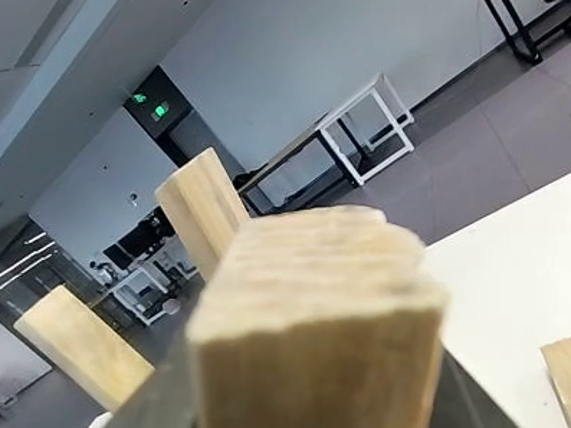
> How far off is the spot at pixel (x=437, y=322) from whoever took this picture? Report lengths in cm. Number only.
5.1
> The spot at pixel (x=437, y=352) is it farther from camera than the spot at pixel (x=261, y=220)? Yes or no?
no
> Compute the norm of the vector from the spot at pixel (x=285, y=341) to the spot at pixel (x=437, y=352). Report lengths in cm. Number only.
1.9
